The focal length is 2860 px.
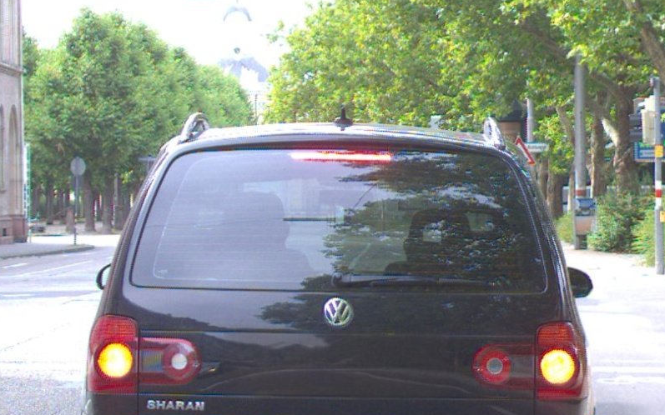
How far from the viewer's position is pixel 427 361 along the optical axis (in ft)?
29.7

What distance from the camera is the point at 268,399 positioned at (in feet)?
30.1

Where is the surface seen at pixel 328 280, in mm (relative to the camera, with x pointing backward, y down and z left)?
(-9161, 233, 12)

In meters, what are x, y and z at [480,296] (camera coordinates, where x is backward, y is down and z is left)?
(-9.07, 0.28, -0.47)

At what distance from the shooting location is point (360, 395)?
903 cm

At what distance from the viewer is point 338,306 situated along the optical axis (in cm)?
910

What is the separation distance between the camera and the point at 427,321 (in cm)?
906

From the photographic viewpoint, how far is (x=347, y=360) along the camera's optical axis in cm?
907

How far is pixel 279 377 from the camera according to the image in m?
9.09

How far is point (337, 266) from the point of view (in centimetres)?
924

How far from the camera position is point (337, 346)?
358 inches
